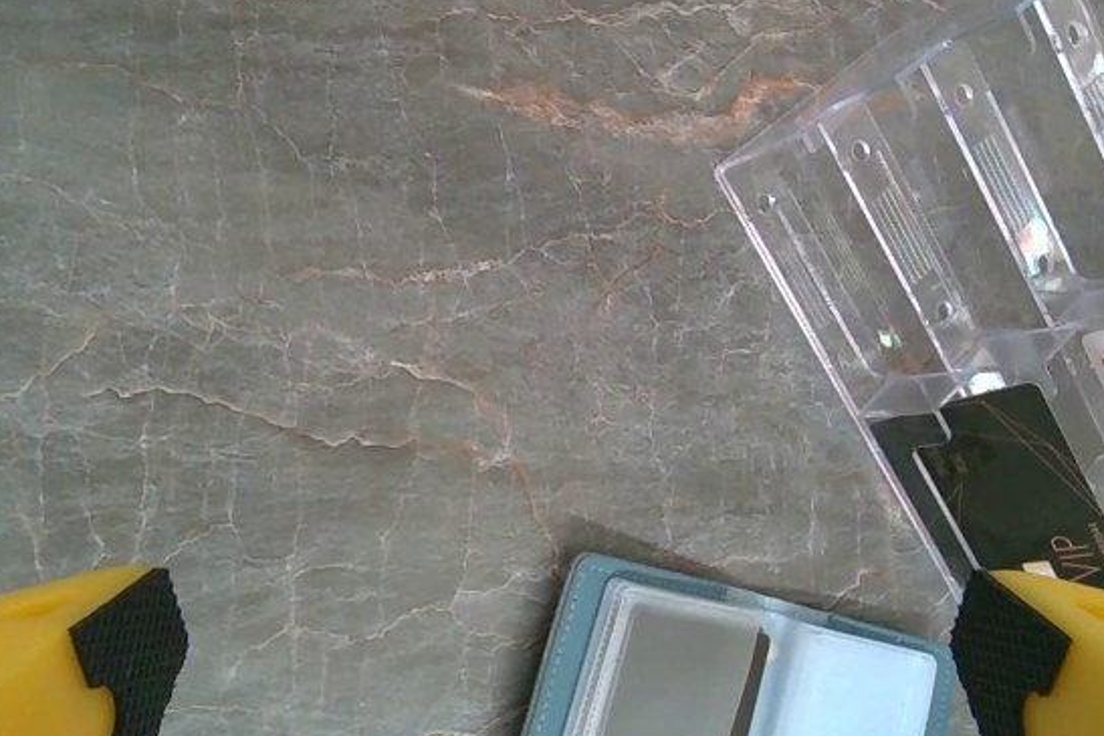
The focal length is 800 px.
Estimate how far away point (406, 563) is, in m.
0.21
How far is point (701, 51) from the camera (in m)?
0.26
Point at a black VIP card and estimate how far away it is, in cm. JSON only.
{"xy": [1008, 482], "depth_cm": 26.1}
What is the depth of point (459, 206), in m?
0.22
